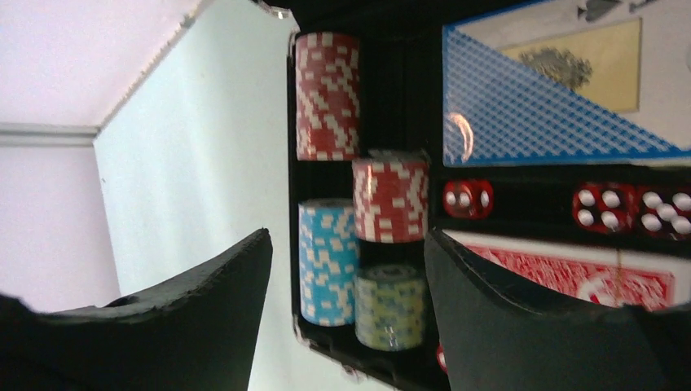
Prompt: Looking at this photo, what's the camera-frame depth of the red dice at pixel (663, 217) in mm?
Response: About 119 mm

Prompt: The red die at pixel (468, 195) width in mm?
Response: About 22 mm

